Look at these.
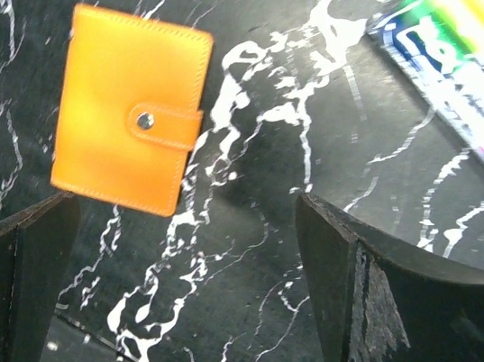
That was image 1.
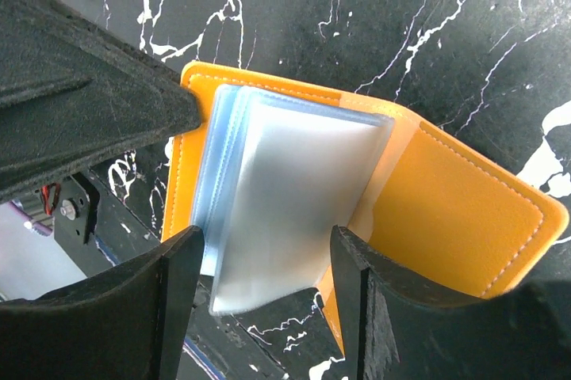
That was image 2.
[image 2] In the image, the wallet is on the right.
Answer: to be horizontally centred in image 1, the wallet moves right.
